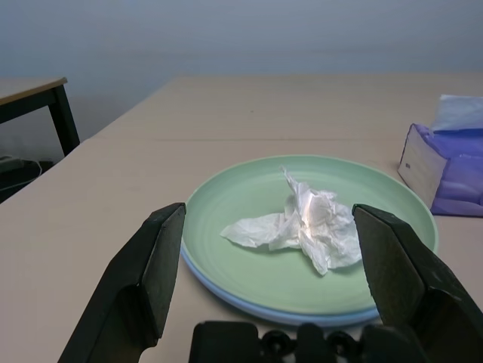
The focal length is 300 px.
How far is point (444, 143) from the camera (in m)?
0.262
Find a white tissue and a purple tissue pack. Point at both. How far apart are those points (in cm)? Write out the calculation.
White tissue: at (460, 113), depth ≈ 25.7 cm
Purple tissue pack: at (441, 159), depth ≈ 25.3 cm
Difference in the image plane ≈ 4.5 cm
Depth difference = 25.7 − 25.3 = 0.4 cm
Straight-line distance = √(difference in the image plane² + depth difference²) = √(4.5² + 0.4²) = 4.5 cm
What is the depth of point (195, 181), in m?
0.340
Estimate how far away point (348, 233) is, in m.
0.204
